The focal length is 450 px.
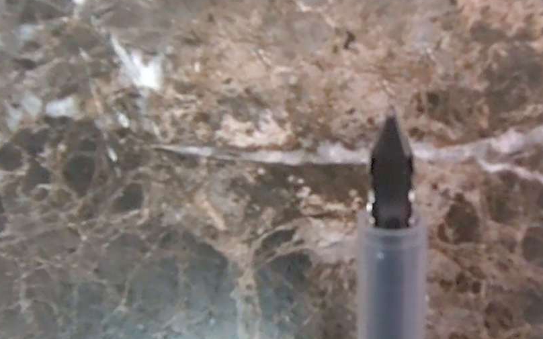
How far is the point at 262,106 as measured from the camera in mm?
101

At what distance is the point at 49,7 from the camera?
4.36 inches

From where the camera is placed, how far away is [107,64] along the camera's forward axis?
0.358 ft

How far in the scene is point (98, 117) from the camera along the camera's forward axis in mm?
112

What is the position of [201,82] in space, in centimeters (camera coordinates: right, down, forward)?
(-1.4, -1.8, 10.4)

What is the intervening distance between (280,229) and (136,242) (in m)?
0.033

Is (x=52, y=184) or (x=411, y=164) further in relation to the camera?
(x=52, y=184)

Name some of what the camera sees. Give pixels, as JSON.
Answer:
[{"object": "uncapped pale green plastic pen", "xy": [390, 298]}]

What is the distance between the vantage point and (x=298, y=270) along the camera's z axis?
0.104 m

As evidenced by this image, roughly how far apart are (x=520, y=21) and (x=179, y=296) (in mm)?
94

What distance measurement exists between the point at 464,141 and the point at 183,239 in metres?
0.066

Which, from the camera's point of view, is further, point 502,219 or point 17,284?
point 17,284

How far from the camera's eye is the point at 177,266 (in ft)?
0.367

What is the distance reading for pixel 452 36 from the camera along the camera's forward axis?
0.288 feet

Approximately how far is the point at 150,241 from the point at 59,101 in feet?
0.114

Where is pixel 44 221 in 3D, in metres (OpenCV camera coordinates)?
(-0.049, 0.011, 0.119)

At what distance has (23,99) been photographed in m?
0.116
